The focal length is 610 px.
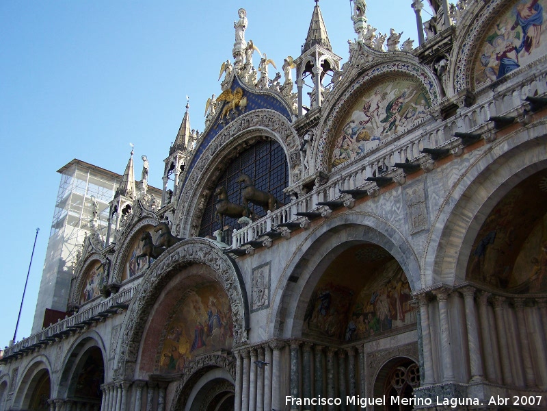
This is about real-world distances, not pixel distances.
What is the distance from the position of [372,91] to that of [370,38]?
155cm

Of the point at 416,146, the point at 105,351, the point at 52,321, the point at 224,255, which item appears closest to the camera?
the point at 416,146

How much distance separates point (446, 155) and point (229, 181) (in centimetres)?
1209

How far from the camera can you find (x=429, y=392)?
31.8ft

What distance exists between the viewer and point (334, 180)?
13.5m

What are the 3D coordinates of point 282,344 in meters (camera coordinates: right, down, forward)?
(0.20, 3.06, 13.41)

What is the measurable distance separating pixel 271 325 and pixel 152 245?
28.5 ft

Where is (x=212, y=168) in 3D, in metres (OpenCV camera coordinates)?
(-2.22, -1.34, 22.34)

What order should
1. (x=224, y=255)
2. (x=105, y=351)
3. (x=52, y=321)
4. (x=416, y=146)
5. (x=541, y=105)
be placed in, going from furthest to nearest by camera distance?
(x=52, y=321)
(x=105, y=351)
(x=224, y=255)
(x=416, y=146)
(x=541, y=105)

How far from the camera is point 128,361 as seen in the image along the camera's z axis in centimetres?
1864

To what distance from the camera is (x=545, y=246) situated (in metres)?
10.8

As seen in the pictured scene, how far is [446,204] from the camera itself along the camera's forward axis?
1054cm

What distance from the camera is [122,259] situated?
84.3ft

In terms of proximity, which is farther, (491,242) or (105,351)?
(105,351)

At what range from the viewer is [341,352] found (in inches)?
547

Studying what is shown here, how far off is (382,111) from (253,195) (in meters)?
4.33

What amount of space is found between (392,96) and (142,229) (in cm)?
1315

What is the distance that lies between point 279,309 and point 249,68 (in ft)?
37.8

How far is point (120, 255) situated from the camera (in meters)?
25.8

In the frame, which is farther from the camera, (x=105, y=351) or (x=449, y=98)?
(x=105, y=351)

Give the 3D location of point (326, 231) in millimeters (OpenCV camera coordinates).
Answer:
(1140, 552, 13109)

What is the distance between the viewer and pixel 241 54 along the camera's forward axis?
76.4 feet

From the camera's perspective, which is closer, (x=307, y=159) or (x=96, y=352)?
(x=307, y=159)
